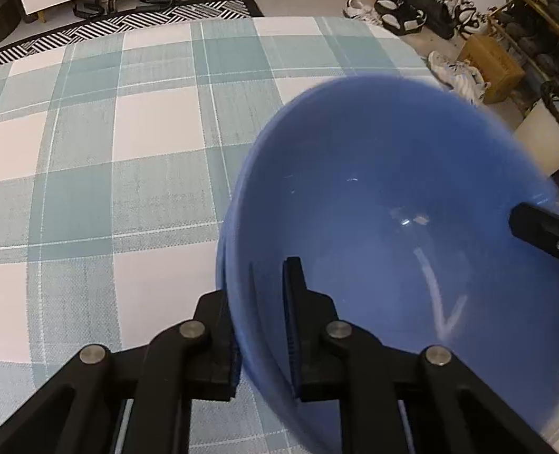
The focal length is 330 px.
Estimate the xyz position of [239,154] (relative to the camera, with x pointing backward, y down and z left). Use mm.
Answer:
(-290, -66, 37)

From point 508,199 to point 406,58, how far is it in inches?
10.51

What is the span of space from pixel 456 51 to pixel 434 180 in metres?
1.562

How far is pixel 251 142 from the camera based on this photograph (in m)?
0.295

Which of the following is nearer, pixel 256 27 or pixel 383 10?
pixel 256 27

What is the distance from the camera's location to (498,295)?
0.571ft

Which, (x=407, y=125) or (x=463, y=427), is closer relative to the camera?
(x=463, y=427)

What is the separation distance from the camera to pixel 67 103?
284 millimetres

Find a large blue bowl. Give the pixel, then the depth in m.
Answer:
[400, 242], 0.190 m

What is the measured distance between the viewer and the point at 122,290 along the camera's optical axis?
227 mm

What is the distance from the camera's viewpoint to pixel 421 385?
6.7 centimetres

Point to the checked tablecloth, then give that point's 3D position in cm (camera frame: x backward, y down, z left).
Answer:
[73, 179], at (-25.5, -3.8, 19.0)

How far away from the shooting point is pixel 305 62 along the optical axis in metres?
0.345

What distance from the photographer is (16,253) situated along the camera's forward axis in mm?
218

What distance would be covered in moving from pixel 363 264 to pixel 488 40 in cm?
163.6

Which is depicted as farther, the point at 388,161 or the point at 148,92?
the point at 148,92

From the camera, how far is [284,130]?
5.07 inches

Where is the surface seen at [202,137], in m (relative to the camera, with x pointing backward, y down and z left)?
(-0.289, -0.082, 0.072)

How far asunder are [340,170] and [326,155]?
1.4cm
